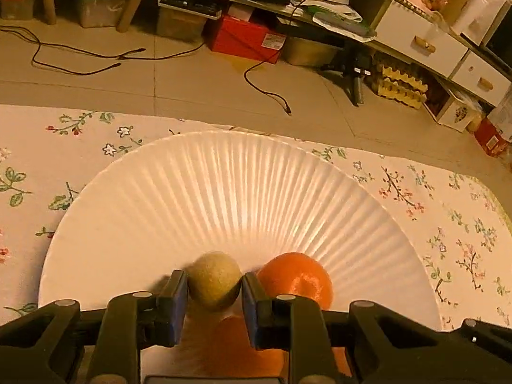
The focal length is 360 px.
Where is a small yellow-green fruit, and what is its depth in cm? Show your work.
Position in the image: (215, 273)
Edges: (213, 251), (216, 311)
Size in the image = √((216 - 213)² + (311 - 251)²) = 60 px
True size ≈ 2.7 cm
Distance from the camera = focal length · true size / size in the image = 360 · 2.7 / 60 = 16.2 cm
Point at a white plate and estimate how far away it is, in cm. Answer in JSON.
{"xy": [254, 198], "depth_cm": 20.4}
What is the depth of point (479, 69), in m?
1.110
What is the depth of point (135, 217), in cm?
16.5
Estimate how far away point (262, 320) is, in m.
0.105
